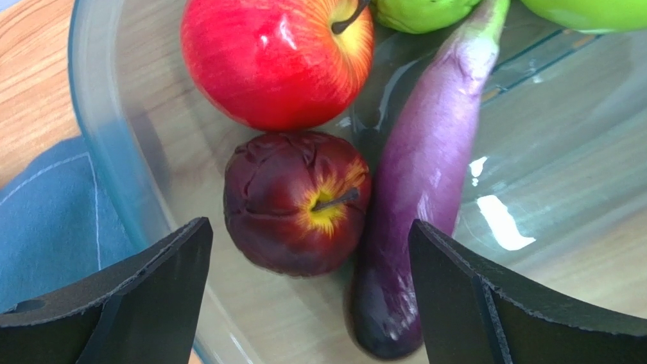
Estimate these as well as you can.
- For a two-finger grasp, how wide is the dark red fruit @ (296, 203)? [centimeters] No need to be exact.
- ~6 centimeters
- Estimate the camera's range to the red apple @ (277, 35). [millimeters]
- ~149 millimeters
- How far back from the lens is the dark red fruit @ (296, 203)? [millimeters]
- ~152 millimeters
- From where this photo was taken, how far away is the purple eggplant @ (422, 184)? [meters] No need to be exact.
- ~0.17 meters
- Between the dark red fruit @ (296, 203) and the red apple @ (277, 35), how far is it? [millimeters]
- ~61 millimeters
